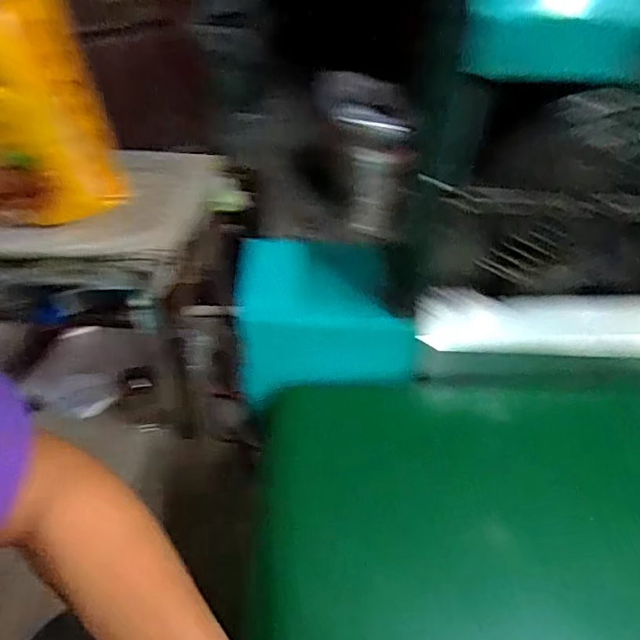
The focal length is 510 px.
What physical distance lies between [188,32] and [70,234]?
1.47 metres

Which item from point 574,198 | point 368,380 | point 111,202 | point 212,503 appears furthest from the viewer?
point 212,503

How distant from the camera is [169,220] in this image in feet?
3.07

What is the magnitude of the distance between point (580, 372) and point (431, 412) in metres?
0.15

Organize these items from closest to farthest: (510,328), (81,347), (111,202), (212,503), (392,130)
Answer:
1. (510,328)
2. (111,202)
3. (212,503)
4. (81,347)
5. (392,130)

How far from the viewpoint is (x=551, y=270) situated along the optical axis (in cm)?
41.4

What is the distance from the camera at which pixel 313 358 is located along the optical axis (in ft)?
1.62

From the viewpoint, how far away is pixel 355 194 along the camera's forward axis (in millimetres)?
1751

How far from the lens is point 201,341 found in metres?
1.37

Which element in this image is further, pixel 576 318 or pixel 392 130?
pixel 392 130

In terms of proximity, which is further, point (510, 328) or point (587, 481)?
point (587, 481)

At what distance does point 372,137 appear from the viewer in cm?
174.4

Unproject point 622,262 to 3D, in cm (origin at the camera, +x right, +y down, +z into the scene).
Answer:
(25.0, -4.8, 41.8)

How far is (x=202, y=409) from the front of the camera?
1.19 metres

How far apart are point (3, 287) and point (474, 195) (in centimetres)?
89.3

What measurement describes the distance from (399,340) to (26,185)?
0.71 metres

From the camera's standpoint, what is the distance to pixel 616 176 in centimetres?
34.0

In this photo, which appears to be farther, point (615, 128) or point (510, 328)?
point (510, 328)

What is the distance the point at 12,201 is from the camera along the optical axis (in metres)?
0.85

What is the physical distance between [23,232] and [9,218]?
3.2 centimetres

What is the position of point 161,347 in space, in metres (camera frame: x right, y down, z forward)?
(-0.438, 0.075, 1.397)

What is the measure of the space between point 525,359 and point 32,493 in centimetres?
41.4

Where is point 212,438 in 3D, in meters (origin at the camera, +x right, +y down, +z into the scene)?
(-0.258, 0.283, 1.211)
